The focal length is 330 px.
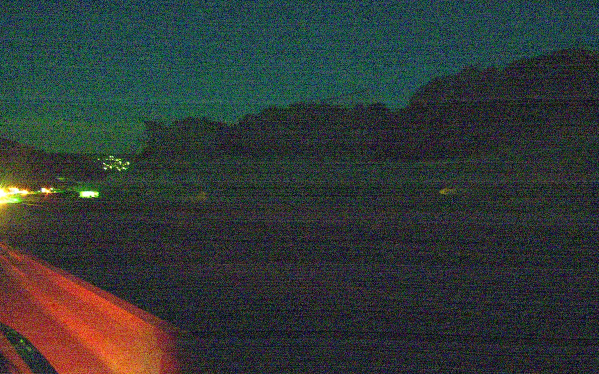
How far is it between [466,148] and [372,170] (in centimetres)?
2183

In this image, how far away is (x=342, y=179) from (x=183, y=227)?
220 feet

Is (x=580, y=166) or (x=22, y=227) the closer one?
(x=22, y=227)

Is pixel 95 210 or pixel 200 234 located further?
pixel 95 210

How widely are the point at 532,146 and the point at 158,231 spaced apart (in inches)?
3215

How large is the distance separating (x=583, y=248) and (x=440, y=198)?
55982mm

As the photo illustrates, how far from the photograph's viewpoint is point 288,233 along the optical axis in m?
11.1

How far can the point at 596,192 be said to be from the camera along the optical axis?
159ft

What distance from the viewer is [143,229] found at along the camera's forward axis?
12.9 meters

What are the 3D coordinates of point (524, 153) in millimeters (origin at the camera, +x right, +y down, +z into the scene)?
(42371, -6234, 63559)

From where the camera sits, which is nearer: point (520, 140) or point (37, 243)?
point (37, 243)

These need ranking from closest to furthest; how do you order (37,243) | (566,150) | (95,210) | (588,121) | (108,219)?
1. (37,243)
2. (108,219)
3. (95,210)
4. (566,150)
5. (588,121)

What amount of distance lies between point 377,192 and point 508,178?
22.9 metres

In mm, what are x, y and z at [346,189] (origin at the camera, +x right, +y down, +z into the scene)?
(10394, 512, 74018)

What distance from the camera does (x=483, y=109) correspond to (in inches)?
3130

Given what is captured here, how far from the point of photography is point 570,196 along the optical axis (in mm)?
49657

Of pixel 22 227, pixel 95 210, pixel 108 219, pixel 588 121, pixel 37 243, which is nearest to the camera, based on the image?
pixel 37 243

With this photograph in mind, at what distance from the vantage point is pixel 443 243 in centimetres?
808

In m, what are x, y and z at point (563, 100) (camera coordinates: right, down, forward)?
(62.17, -19.90, 79.67)

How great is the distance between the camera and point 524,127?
76.1 metres

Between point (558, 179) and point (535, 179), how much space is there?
9.91ft

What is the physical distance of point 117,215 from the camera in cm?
1952

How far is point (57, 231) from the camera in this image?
39.8 feet
